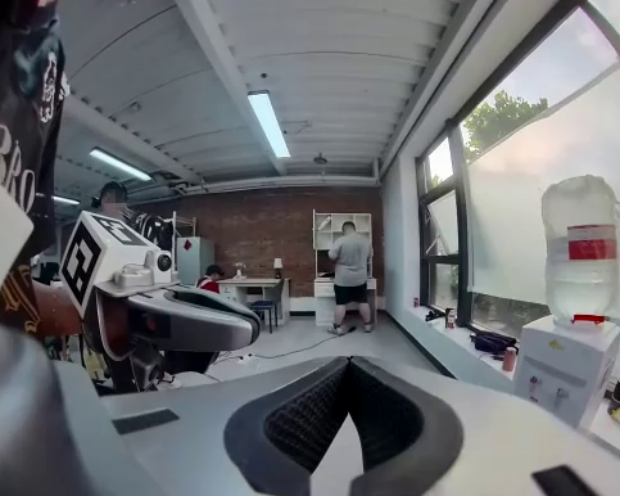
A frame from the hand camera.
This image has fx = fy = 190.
The surface at (199, 265) is at a depth of 10.9 feet.
The distance between the lens and the surface at (257, 135) is 7.7 feet.
The distance from the camera to the surface at (294, 357) is 6.6 feet.
The surface at (376, 121) and the surface at (471, 348) sit about 9.1 feet from each other.
